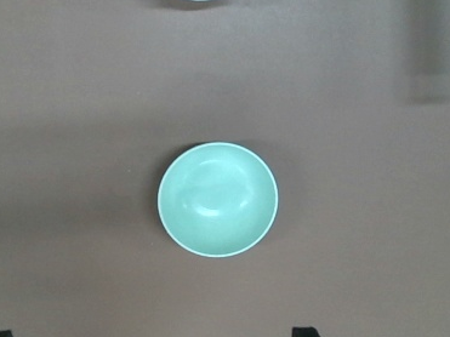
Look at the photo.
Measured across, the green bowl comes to 5.4 inches.
